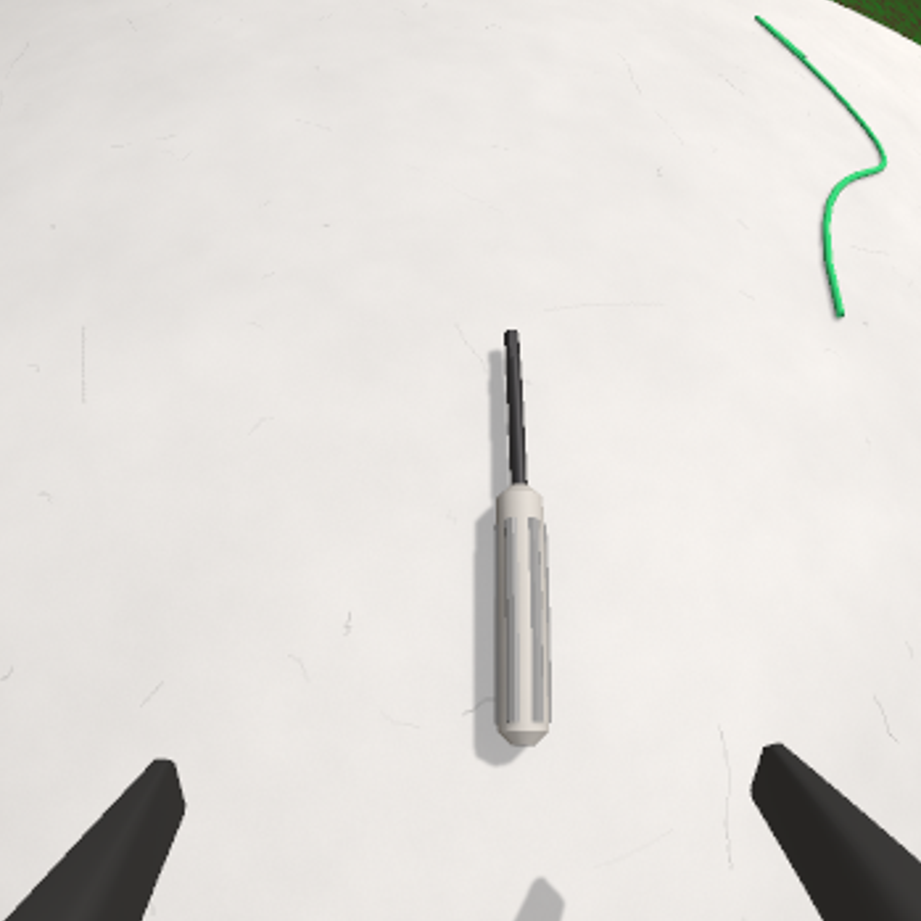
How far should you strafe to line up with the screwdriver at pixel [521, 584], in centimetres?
right 1.4 centimetres
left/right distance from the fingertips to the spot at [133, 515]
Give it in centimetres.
left 8.4 centimetres
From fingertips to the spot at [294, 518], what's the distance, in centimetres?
8.8 centimetres
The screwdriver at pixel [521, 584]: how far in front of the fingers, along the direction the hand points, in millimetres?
55 millimetres
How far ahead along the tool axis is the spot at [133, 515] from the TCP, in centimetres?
7.1 centimetres
